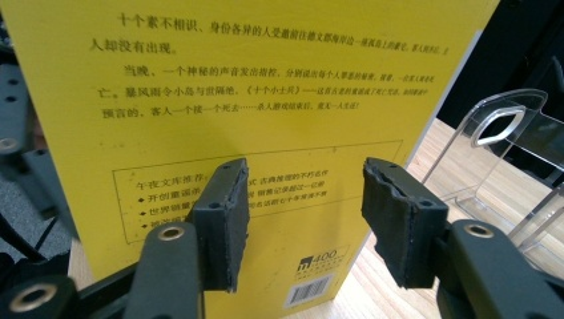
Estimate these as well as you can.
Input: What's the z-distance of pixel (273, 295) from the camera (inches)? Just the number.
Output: 7.2
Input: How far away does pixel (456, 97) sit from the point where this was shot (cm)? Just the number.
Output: 139.1
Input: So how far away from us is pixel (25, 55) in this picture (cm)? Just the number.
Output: 6.3
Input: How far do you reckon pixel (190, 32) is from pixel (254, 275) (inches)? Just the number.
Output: 5.1
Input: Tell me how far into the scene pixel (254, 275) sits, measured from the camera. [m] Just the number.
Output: 0.161
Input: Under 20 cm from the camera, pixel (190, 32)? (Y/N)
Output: Y
